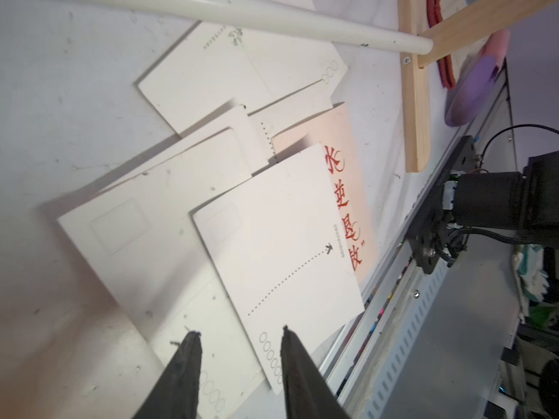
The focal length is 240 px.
What planar nudge makes the fingers point straight at the white rod? Answer: 10 millimetres to the right, then 118 millimetres up
Robot self-check: advance 170 millimetres in gripper direction; still short of the white rod? (Y/N) Answer: N
